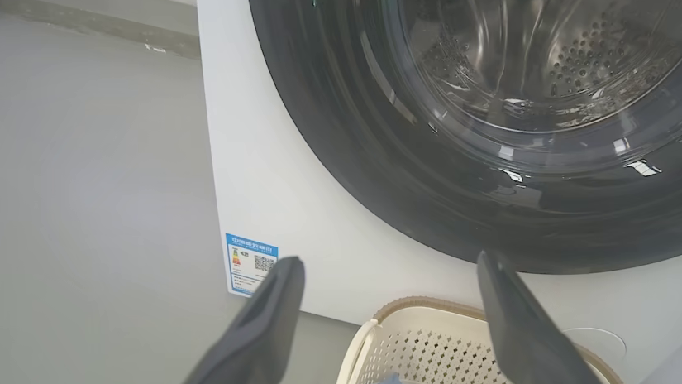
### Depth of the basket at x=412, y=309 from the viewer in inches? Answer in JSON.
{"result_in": 18.1}

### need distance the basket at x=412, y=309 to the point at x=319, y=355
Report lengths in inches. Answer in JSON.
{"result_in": 6.4}

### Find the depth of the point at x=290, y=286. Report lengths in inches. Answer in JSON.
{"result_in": 3.6}

